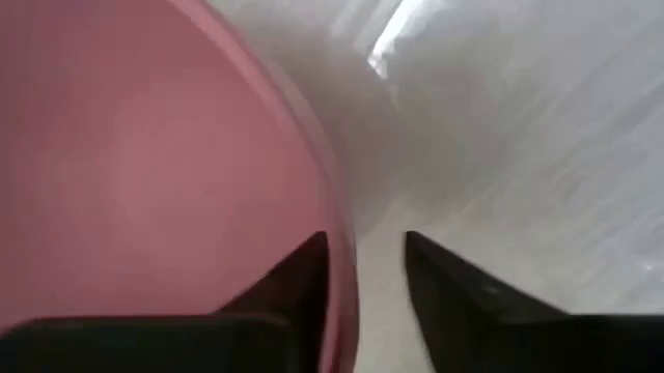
Find the distance between the pink bowl at (156, 165) and the camera.
A. 0.222 m
B. 0.147 m
=> B
From this vantage point, how far off is the spot at pixel (145, 117)?
A. 0.034 m
B. 0.293 m
C. 0.069 m
D. 0.143 m
=> D
What's the distance from my viewpoint to the spot at pixel (455, 204)?
A. 0.072 m
B. 0.028 m
C. 0.045 m
D. 0.115 m
=> D
distance the spot at pixel (145, 117) and the pink bowl at (156, 165)
Answer in m.
=> 0.021 m
What's the length of the vector from the spot at pixel (507, 106) to the spot at pixel (588, 267)?
A. 0.061 m
B. 0.090 m
C. 0.028 m
D. 0.041 m
=> A
The spot at pixel (421, 355) or the spot at pixel (507, 106), farther from camera?
A. the spot at pixel (507, 106)
B. the spot at pixel (421, 355)
=> B
